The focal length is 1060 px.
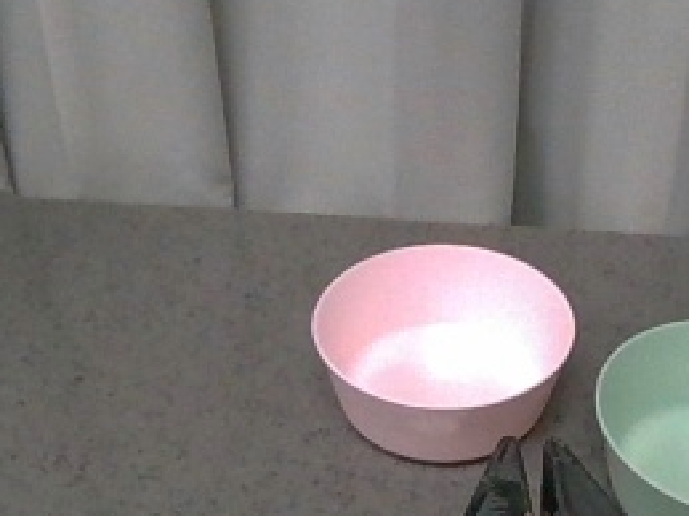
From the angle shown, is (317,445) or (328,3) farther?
(328,3)

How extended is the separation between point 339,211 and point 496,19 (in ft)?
0.521

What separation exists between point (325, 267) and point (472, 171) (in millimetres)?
104

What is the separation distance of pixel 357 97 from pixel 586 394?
8.55 inches

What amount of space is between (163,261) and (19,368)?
0.108 metres

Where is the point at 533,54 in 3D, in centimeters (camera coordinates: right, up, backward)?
(10.9, 11.7, -60.2)

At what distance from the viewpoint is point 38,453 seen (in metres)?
0.491

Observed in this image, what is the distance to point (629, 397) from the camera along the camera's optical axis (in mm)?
469

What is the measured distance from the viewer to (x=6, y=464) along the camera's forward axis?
0.486 m

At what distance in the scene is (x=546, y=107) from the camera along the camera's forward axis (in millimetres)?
616

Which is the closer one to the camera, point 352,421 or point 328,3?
point 352,421

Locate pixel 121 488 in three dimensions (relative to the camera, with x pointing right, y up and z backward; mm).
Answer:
(-96, -100, -471)

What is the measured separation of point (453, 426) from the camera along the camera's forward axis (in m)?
0.446

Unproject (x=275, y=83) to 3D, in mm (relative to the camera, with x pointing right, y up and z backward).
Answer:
(-39, 101, -617)

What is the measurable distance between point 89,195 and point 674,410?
1.248 ft

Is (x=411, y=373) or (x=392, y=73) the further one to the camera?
(x=392, y=73)

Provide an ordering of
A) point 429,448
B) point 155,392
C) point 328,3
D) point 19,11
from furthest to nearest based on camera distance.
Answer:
1. point 19,11
2. point 328,3
3. point 155,392
4. point 429,448

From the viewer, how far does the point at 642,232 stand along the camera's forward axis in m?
0.629

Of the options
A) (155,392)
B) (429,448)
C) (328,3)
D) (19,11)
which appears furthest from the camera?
(19,11)

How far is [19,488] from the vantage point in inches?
18.63

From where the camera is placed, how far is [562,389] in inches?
20.03

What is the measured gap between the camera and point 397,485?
0.464 meters

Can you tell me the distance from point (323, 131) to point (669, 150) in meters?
0.201
